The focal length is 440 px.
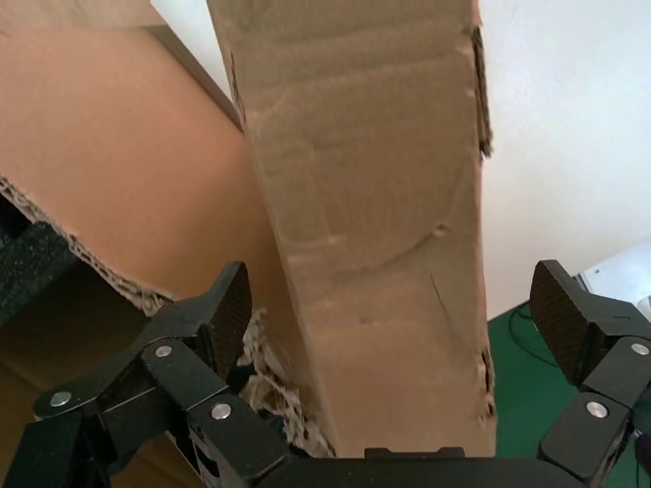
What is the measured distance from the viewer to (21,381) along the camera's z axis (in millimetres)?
393

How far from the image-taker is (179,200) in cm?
23.6

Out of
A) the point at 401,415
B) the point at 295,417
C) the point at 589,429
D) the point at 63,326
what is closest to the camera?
the point at 589,429

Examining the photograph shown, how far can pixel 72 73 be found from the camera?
8.42 inches

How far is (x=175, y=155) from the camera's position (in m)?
0.258

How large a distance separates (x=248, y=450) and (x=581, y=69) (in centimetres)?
34.9

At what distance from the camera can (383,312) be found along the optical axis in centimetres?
11.5

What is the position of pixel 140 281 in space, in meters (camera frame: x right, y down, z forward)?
(-0.073, 0.015, 0.180)

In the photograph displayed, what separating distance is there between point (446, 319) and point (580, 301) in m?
0.043

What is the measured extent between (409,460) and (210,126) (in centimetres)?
29.1

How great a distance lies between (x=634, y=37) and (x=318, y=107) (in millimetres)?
323

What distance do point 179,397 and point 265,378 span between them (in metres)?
0.113

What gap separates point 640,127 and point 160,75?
0.353m

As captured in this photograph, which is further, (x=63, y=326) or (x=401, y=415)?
(x=63, y=326)

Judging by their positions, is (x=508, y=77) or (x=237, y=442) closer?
(x=237, y=442)

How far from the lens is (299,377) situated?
19.9 cm

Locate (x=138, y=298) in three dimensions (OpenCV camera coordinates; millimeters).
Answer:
(-74, 22, 180)

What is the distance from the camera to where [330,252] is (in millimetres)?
108

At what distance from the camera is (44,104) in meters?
0.188

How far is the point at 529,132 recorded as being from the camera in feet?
1.101

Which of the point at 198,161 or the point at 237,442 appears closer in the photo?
the point at 237,442

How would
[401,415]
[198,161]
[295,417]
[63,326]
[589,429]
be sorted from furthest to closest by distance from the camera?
[63,326]
[198,161]
[295,417]
[401,415]
[589,429]

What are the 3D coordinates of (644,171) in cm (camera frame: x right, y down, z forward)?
(25.9, -5.9, 34.2)
